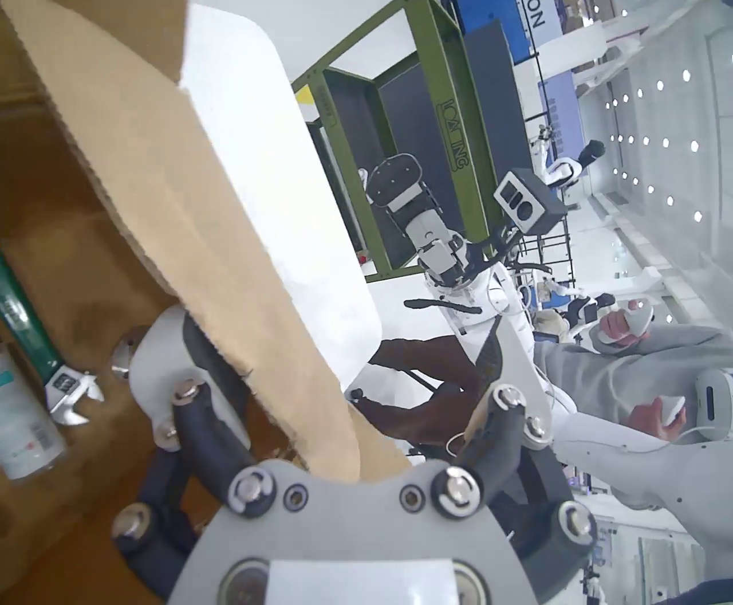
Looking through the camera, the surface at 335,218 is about 51 centimeters away.
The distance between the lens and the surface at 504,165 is 96 centimeters.
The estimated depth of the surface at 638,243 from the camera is 407 centimeters.
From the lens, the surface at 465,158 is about 67 centimeters away.
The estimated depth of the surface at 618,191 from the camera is 474 centimeters.
